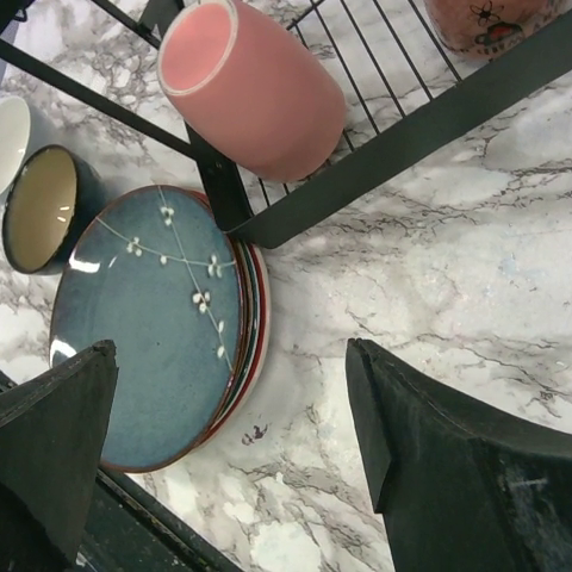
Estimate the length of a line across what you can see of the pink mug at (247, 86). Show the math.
Real span: about 12.1 cm
Opposite edges: (171, 25), (330, 153)
Apparent span = sqrt((330 - 171)^2 + (153 - 25)^2) = 204 px
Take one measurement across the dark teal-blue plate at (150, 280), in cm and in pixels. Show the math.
Real span: about 20.8 cm
Opposite edges: (147, 187), (147, 470)
Apparent span = 470 - 187 = 283 px
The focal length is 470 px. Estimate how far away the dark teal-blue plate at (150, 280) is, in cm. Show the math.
Depth = focal length * real span / apparent span = 470 * 20.8 / 283 = 34.5 cm
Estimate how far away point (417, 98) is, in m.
0.31
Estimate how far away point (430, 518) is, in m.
0.08
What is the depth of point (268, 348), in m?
0.34
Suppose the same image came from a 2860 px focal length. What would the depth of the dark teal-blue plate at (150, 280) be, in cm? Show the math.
Depth = focal length * real span / apparent span = 2860 * 20.8 / 283 = 210.2 cm
